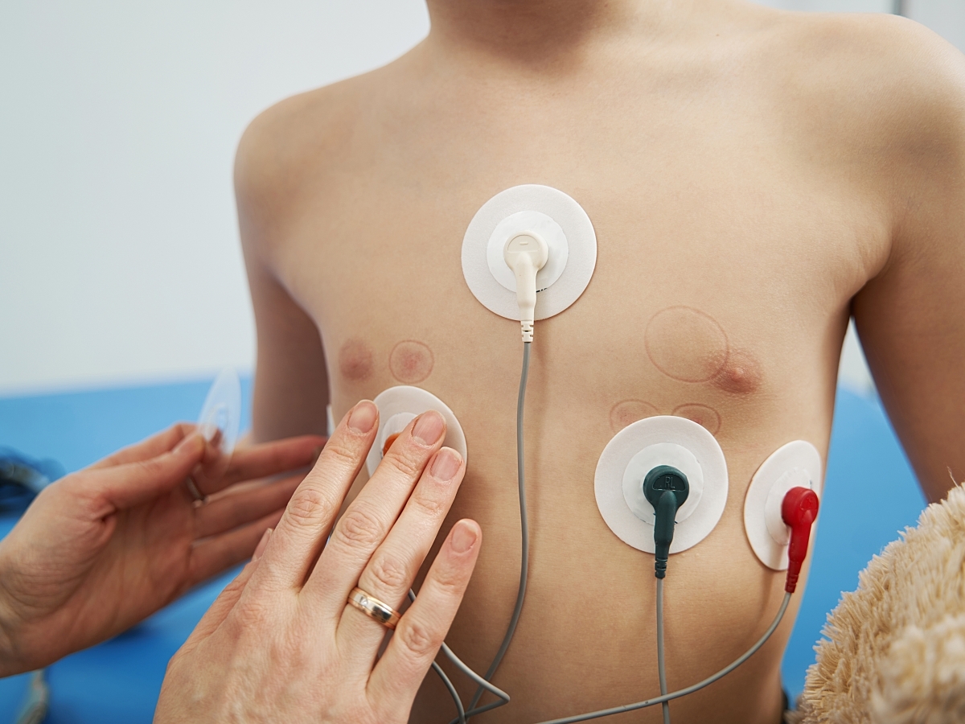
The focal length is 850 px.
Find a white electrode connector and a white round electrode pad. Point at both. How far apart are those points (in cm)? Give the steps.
White electrode connector: at (525, 273), depth ~ 31.6 cm
White round electrode pad: at (645, 458), depth ~ 31.8 cm
Difference across the image ~ 8.2 cm
Depth difference = 31.8 - 31.6 = 0.2 cm
Total distance = sqrt(difference across the image**2 + depth difference**2) = sqrt(8.2**2 + 0.2**2) = 8.2 cm
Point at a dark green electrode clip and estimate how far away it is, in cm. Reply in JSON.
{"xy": [665, 508], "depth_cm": 30.7}
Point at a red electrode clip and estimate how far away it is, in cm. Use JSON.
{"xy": [799, 529], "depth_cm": 31.8}
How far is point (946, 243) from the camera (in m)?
0.313
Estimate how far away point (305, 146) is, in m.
0.398
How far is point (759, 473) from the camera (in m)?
0.321
